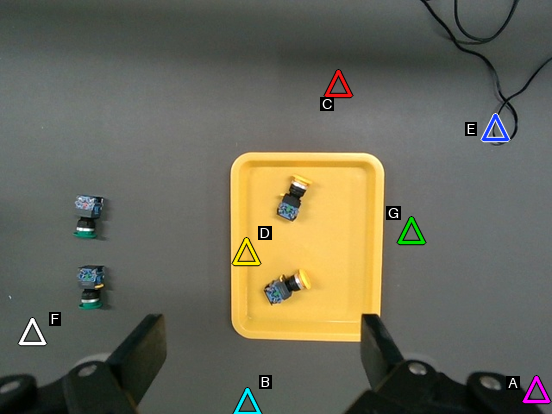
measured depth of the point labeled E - 578 mm
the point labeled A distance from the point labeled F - 955 mm
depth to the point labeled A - 598 mm
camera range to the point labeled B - 633 mm
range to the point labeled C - 591 mm
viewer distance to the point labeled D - 613 mm
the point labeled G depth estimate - 597 mm
